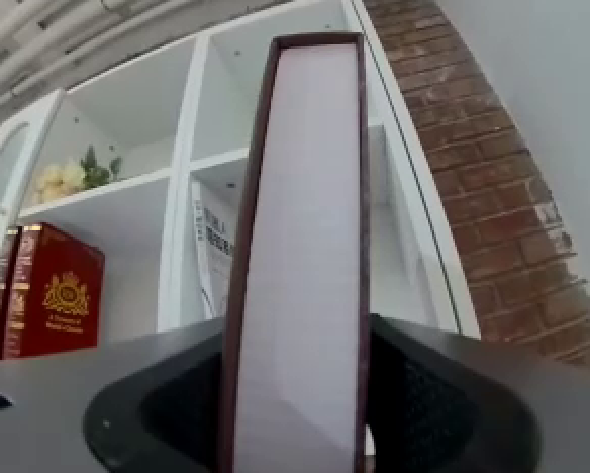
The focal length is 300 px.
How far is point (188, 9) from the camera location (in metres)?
1.030

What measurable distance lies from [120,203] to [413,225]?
0.427 meters

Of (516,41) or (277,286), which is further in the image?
(516,41)

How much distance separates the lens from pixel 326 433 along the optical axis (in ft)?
0.266

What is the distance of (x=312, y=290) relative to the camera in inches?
3.55

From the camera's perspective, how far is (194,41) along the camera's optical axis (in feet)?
1.679

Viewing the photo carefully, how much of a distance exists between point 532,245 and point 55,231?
860 millimetres

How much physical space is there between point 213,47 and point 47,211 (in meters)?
0.427

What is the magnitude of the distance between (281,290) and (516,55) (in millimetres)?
703

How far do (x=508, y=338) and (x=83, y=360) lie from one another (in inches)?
23.61

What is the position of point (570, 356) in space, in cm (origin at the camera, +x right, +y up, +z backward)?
(47.3, -23.9, -42.0)

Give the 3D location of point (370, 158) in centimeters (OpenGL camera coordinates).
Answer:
(10.1, 10.2, -38.9)

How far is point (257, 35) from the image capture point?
494mm

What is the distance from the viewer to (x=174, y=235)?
1.189ft

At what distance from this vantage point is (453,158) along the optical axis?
1.938ft

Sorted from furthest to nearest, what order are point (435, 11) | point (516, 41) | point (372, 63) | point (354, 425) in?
1. point (435, 11)
2. point (516, 41)
3. point (372, 63)
4. point (354, 425)

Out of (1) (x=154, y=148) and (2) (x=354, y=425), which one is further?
(1) (x=154, y=148)

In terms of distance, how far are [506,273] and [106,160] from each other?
0.963 m

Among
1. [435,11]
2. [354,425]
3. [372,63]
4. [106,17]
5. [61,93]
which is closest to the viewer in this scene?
[354,425]

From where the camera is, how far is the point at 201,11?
104.1 cm

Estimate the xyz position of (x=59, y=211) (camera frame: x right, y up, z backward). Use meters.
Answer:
(-0.410, 0.027, -0.468)

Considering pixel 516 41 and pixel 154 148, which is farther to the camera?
pixel 154 148

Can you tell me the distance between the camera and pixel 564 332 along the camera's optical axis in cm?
43.4
